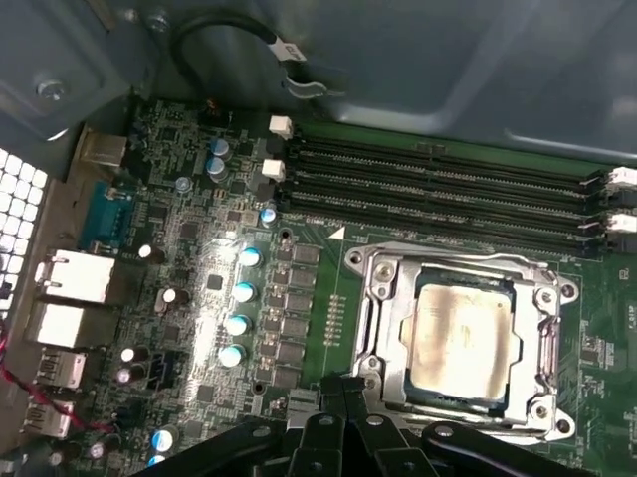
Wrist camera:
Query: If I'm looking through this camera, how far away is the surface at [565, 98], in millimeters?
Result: about 149 mm
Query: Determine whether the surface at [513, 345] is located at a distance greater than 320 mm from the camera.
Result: no
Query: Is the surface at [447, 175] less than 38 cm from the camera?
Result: yes
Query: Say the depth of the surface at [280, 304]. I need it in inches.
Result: about 6.7 in
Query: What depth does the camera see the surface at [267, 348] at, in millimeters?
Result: about 167 mm
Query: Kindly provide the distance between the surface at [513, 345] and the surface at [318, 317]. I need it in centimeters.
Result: about 8.2 cm
